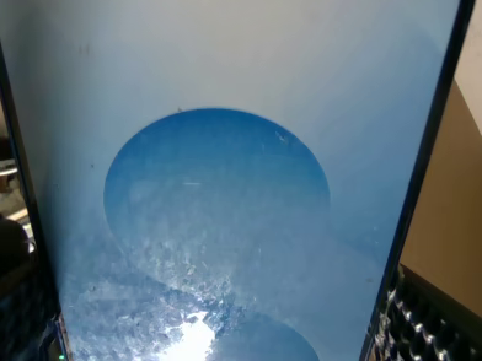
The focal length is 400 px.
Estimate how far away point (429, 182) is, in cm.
87.9
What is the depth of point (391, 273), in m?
0.081
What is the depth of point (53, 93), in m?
0.070
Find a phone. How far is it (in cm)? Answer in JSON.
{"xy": [225, 55], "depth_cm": 6.5}
